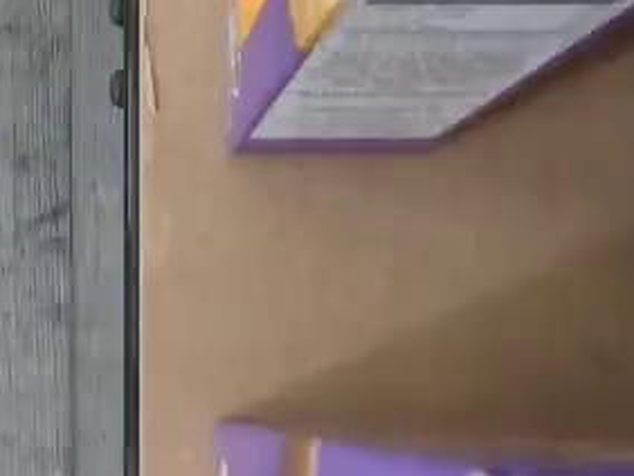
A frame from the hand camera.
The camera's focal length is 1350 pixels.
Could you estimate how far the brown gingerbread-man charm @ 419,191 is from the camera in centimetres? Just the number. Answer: brown gingerbread-man charm not found
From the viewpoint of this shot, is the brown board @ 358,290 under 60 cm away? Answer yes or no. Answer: yes
